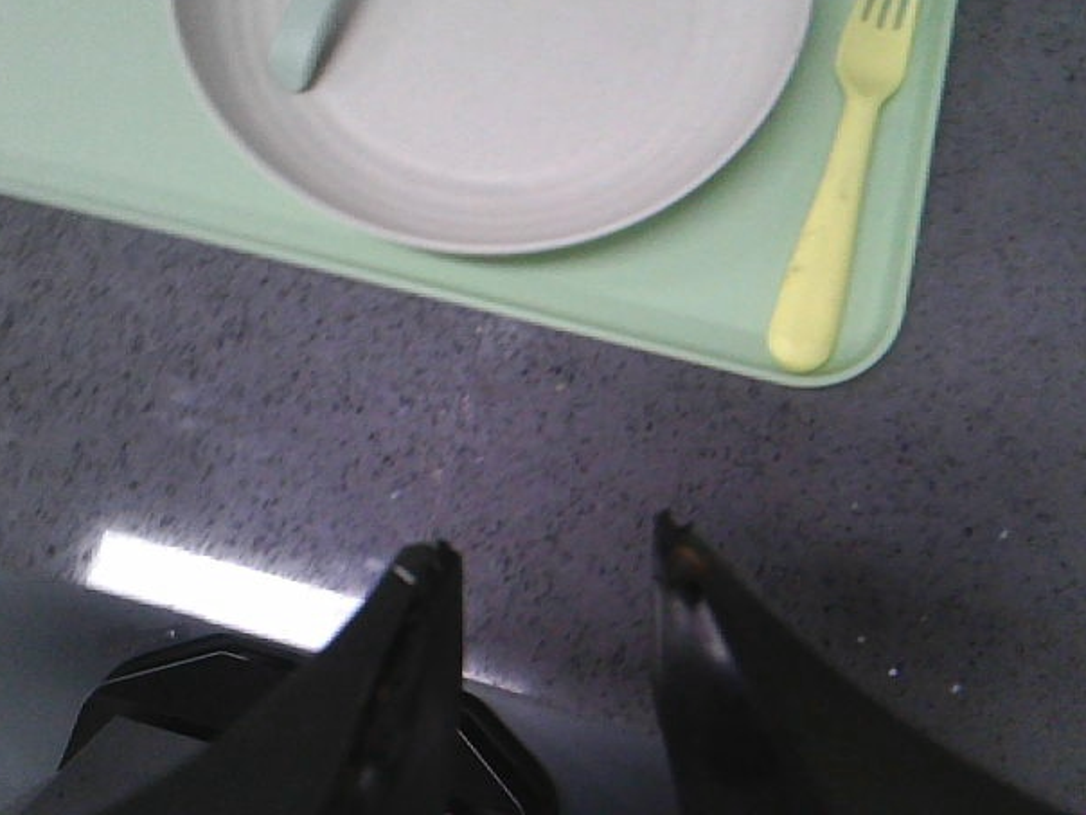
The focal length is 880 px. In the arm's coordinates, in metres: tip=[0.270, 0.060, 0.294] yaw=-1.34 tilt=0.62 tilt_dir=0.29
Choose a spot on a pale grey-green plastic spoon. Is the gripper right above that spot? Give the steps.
Pale grey-green plastic spoon: at (308, 24)
Going straight down, the gripper lands at: (579, 598)
Offset right in the image: about -0.092 m
Offset up in the image: about 0.207 m
Image right, in the arm's axes = (cos(yaw), sin(yaw)) = (cos(-1.34), sin(-1.34)) = (0.229, -0.973)
Image up, in the arm's axes = (-sin(yaw), cos(yaw)) = (0.973, 0.229)
Move = offset right * image right + offset up * image up = -0.092 * (0.229, -0.973) + 0.207 * (0.973, 0.229) = (0.180, 0.137) m
Target = tip + move = (0.270, 0.060) + (0.180, 0.137) = (0.450, 0.197) m
Length of the move = sqrt(0.180^2 + 0.137^2) = 0.226 m
Lined up (within 0.02 m)? 0.226 >= 0.02, so no
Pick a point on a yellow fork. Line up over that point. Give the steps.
Yellow fork: at (883, 18)
Going straight down, the gripper lands at: (579, 598)
Offset right in the image: about 0.121 m
Offset up in the image: about 0.207 m
Image right, in the arm's axes = (cos(yaw), sin(yaw)) = (cos(-1.34), sin(-1.34)) = (0.229, -0.973)
Image up, in the arm's axes = (-sin(yaw), cos(yaw)) = (0.973, 0.229)
Move = offset right * image right + offset up * image up = 0.121 * (0.229, -0.973) + 0.207 * (0.973, 0.229) = (0.229, -0.070) m
Target = tip + move = (0.270, 0.060) + (0.229, -0.070) = (0.499, -0.010) m
Length of the move = sqrt(0.229^2 + (-0.070)^2) = 0.239 m
Lined up before moving (within 0.02 m)? 0.239 >= 0.02, so no
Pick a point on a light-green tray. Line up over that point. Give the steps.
Light-green tray: at (87, 117)
Going straight down, the gripper lands at: (579, 598)
Offset right in the image: about -0.178 m
Offset up in the image: about 0.177 m
Image right, in the arm's axes = (cos(yaw), sin(yaw)) = (cos(-1.34), sin(-1.34)) = (0.229, -0.973)
Image up, in the arm's axes = (-sin(yaw), cos(yaw)) = (0.973, 0.229)
Move = offset right * image right + offset up * image up = -0.178 * (0.229, -0.973) + 0.177 * (0.973, 0.229) = (0.131, 0.214) m
Target = tip + move = (0.270, 0.060) + (0.131, 0.214) = (0.401, 0.274) m
Length of the move = sqrt(0.131^2 + 0.214^2) = 0.251 m
Lined up before moving (within 0.02 m)? 0.251 >= 0.02, so no
